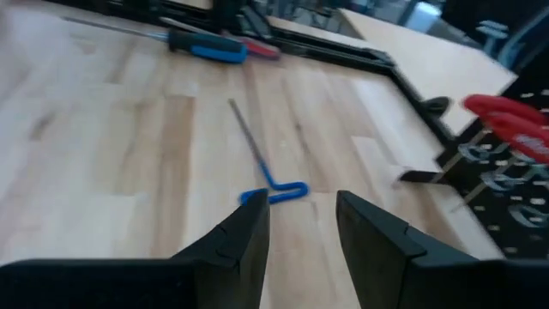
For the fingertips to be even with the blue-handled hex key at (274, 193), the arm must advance 16.6 cm.
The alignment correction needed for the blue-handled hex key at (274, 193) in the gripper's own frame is 1.5 cm to the left and 8.6 cm down.
